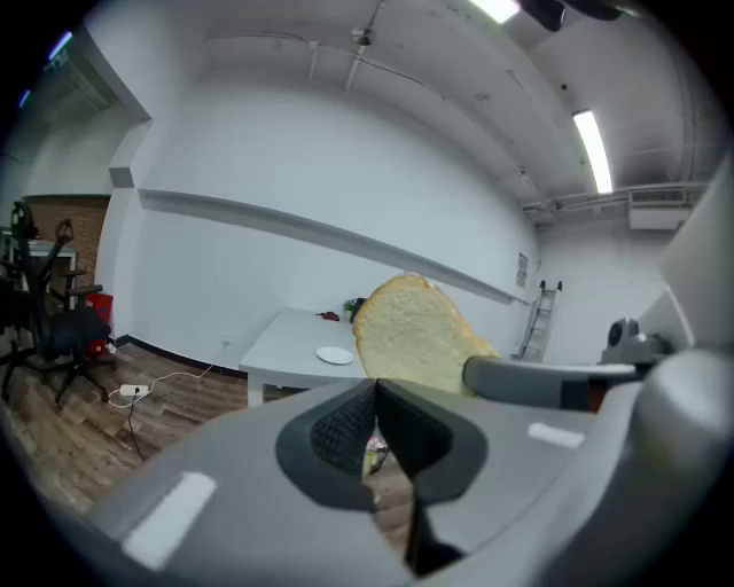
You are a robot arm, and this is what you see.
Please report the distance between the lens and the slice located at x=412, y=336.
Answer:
0.14 m
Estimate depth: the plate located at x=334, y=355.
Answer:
0.66 m
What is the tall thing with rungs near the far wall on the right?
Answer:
It is a ladder.
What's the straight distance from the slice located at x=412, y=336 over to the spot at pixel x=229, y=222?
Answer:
1.57 m
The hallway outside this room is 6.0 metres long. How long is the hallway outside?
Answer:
The hallway is 6.0 metres long.
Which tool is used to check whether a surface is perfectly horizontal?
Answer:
A spirit level
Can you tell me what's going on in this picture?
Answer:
A slice of bread is held up in front of a gripper in a large white room, with a white table and a plate behind it.
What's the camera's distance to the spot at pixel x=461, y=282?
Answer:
1.91 m
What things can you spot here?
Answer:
Bread, plate, table, office chair, ladder, power strip
